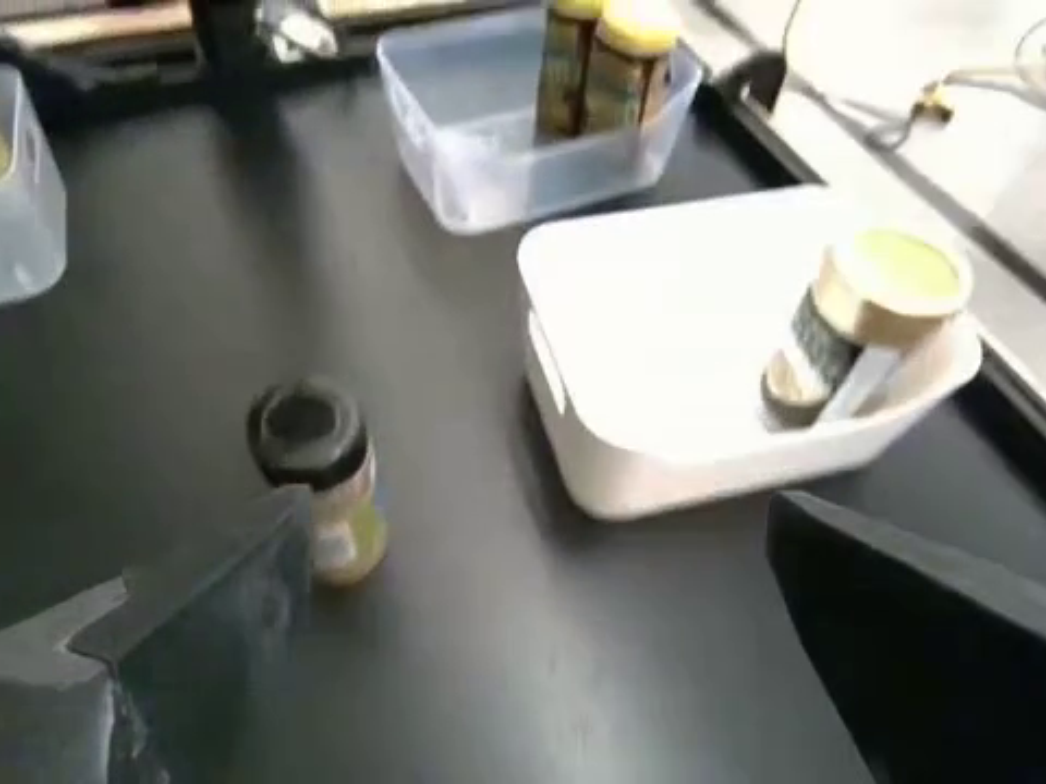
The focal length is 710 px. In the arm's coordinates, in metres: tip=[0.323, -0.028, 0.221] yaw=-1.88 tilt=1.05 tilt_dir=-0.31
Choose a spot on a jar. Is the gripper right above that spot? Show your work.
Jar: pixel (308, 434)
Spot straight below the gripper: below the picture
Offset right in the picture ≈ -0.074 m
Offset up in the picture ≈ 0.101 m
Picture right, in the arm's axes = (cos(yaw), sin(yaw)) = (cos(-1.88), sin(-1.88)) = (-0.304, -0.953)
Picture up, in the arm's axes = (-sin(yaw), cos(yaw)) = (0.953, -0.304)
Move = offset right * picture right + offset up * picture up = -0.074 * (-0.304, -0.953) + 0.101 * (0.953, -0.304) = (0.119, 0.040) m
New position = tip + move = (0.323, -0.028) + (0.119, 0.040) = (0.442, 0.012) m
Distance to move = sqrt(0.119^2 + 0.040^2) = 0.126 m
Lined up (within 0.02 m)? 0.126 >= 0.02, so no
